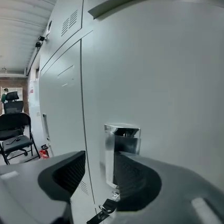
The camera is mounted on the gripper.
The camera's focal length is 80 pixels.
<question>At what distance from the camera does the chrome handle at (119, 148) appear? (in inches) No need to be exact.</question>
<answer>Maybe 4 inches.</answer>
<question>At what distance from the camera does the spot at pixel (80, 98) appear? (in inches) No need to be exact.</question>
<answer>Maybe 5 inches.</answer>
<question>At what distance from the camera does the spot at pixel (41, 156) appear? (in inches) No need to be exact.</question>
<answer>Maybe 16 inches.</answer>
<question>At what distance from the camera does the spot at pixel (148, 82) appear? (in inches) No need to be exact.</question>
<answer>Maybe 3 inches.</answer>
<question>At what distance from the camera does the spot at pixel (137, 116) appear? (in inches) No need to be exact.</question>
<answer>Maybe 3 inches.</answer>
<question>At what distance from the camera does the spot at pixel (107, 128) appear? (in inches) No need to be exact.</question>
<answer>Maybe 4 inches.</answer>
